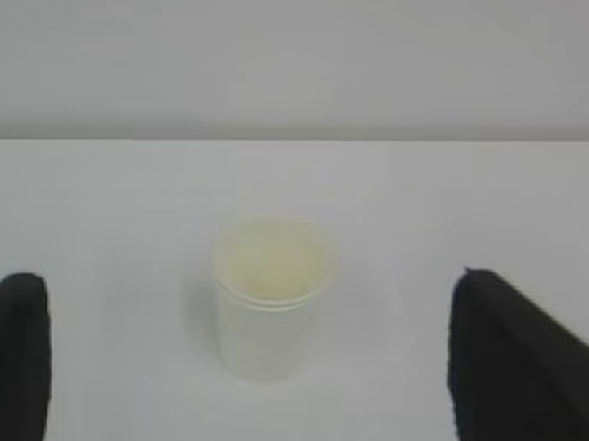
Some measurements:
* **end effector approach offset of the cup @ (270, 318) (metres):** 0.279
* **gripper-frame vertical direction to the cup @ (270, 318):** down
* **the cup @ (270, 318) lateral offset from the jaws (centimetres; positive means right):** +1.5
